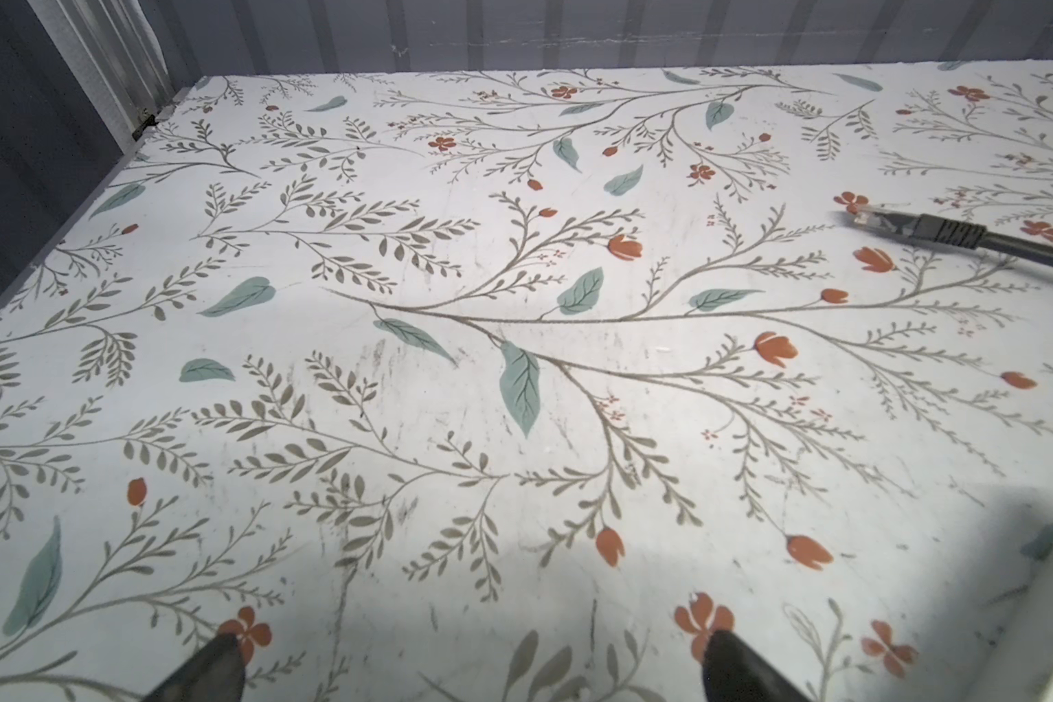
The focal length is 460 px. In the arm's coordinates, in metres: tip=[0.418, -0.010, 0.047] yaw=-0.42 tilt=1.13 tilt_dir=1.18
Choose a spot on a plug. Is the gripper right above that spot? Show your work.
Plug: pixel (883, 220)
Spot straight below the gripper: (476, 688)
Error right in the image: about 0.182 m
Error up in the image: about 0.160 m
Image right, in the arm's axes = (cos(yaw), sin(yaw)) = (cos(-0.42), sin(-0.42)) = (0.913, -0.408)
Image up, in the arm's axes = (-sin(yaw), cos(yaw)) = (0.408, 0.913)
Move = error right * image right + error up * image up = 0.182 * (0.913, -0.408) + 0.160 * (0.408, 0.913) = (0.231, 0.072) m
Target = tip + move = (0.418, -0.010) + (0.231, 0.072) = (0.649, 0.062) m
Distance to move = sqrt(0.231^2 + 0.072^2) = 0.242 m
Lined up (within 0.02 m)? 0.242 >= 0.02, so no
